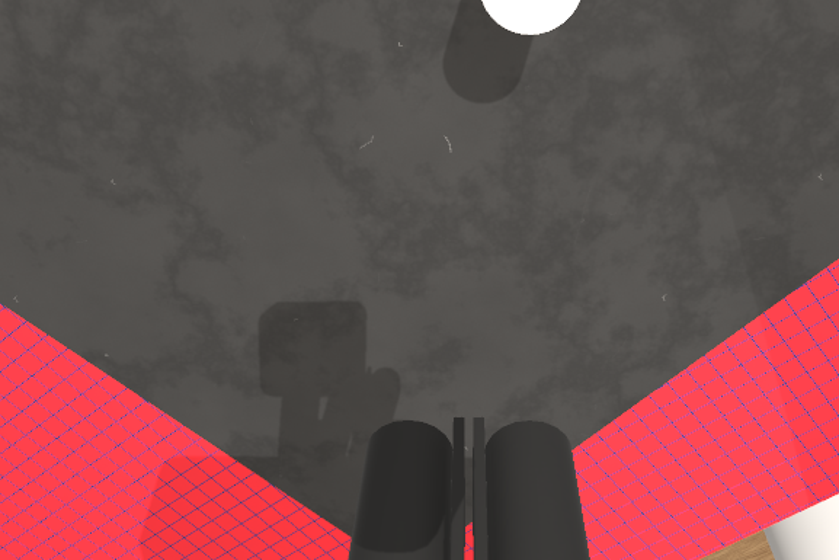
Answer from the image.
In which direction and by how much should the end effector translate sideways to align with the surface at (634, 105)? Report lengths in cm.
7.4 right
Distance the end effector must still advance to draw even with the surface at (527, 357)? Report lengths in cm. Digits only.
26.0
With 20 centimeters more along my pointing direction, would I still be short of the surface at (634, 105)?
yes
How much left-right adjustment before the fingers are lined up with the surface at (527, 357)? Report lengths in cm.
3.2 right
